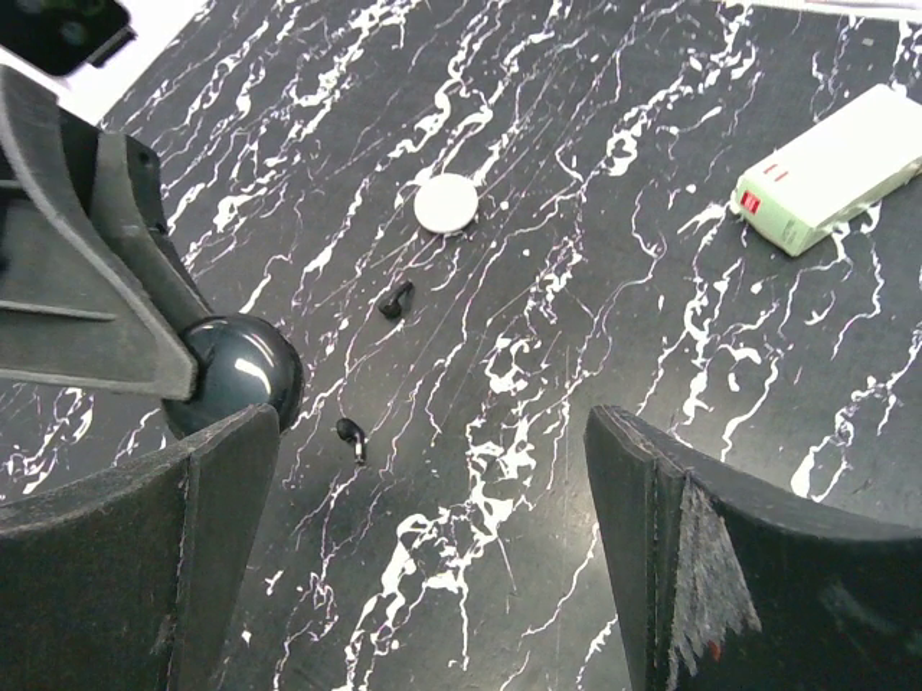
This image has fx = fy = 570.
Operator: Please state how far the black earbud at pixel (x=389, y=305) has to travel left/right, up/down and forward/back, in directions relative to the camera, to get to the white puck at pixel (x=447, y=197). Give it in cm. Use signs: + is left and up and forward.
Robot: [-4.2, 8.6, 2.4]
Operator: Is the white puck less broad than 2 cm? Return a boolean.
Robot: false
